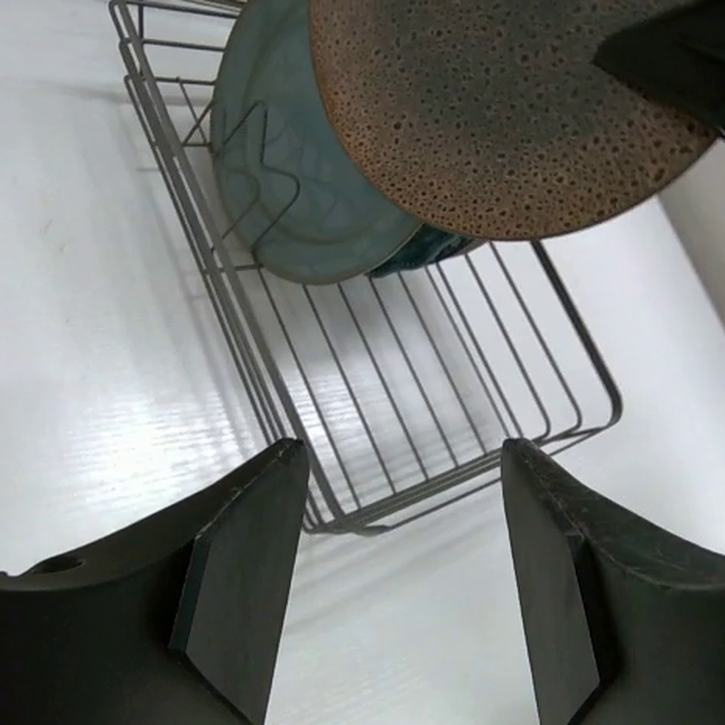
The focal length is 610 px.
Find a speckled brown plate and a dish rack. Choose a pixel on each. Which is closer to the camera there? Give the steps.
Speckled brown plate: pixel (472, 108), depth ≈ 32.1 cm
Dish rack: pixel (406, 374), depth ≈ 49.7 cm
Depths: 32.1 < 49.7
Closer: speckled brown plate
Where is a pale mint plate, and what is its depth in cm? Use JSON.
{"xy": [333, 229], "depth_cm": 40.3}
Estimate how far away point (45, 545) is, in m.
0.326
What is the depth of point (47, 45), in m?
0.450
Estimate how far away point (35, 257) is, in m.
0.383
